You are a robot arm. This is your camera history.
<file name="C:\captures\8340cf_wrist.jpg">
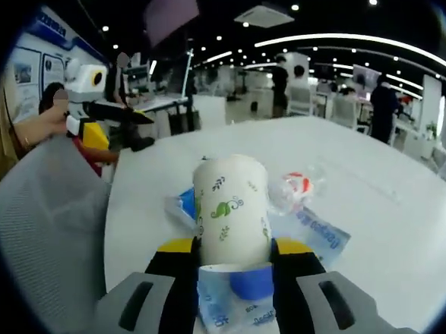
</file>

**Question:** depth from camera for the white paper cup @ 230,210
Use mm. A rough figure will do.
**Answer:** It's 98 millimetres away.

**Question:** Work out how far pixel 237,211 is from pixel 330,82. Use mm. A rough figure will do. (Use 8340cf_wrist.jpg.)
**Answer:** Just about 3606 millimetres.

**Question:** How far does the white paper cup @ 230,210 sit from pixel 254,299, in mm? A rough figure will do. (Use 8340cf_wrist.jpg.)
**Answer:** It comes to 124 millimetres.

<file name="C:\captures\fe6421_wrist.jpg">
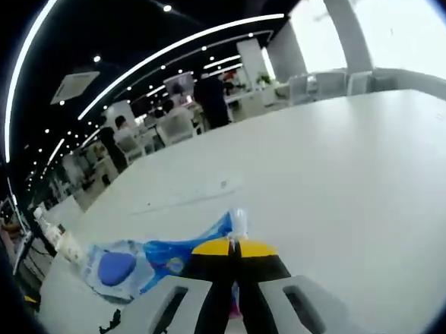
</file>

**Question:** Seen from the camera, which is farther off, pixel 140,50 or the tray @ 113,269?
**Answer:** I'd go with pixel 140,50.

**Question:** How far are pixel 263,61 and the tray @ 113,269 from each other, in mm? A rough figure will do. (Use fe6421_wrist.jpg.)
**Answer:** My estimate is 5851 millimetres.

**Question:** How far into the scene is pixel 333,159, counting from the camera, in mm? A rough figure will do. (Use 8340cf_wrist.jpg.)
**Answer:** It's 410 millimetres away.

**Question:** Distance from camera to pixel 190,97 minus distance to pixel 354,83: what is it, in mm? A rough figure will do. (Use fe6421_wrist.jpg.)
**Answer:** Around 2373 millimetres deeper.

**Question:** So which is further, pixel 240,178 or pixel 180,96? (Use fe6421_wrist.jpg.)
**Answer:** Pixel 180,96 sits farther back.

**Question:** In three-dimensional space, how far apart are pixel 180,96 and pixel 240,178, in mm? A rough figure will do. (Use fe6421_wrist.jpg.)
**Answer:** Roughly 3106 millimetres.

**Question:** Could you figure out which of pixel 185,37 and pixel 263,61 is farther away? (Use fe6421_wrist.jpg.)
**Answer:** Pixel 263,61 is further.

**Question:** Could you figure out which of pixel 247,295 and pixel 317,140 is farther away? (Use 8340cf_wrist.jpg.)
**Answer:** Probably pixel 317,140.

